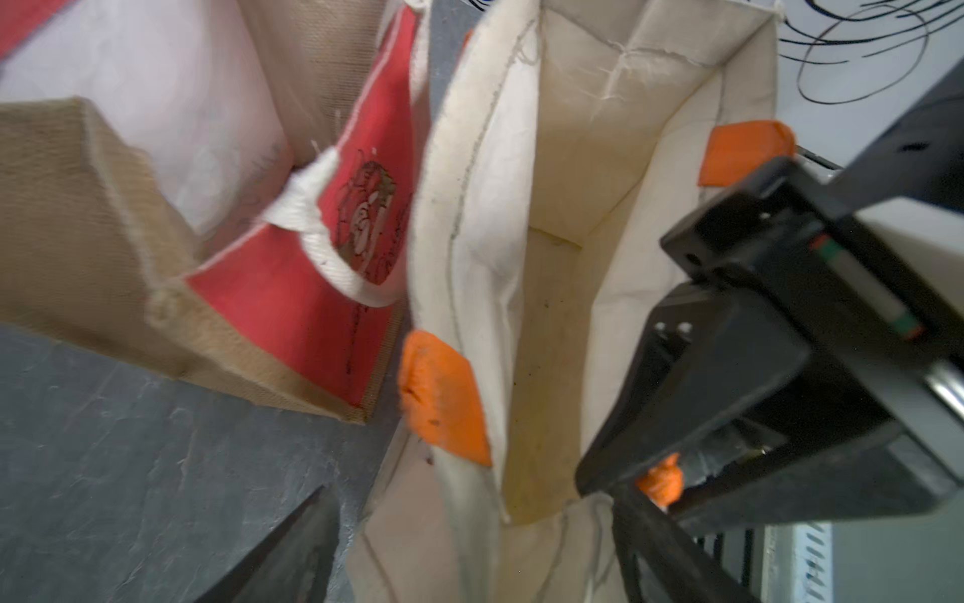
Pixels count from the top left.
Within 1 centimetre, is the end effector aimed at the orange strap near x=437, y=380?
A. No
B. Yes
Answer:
A
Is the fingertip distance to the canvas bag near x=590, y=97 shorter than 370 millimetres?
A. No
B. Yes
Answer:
B
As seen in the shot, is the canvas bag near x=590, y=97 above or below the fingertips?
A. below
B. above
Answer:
B
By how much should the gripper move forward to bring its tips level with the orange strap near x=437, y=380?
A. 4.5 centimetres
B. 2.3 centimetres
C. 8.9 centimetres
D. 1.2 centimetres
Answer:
B
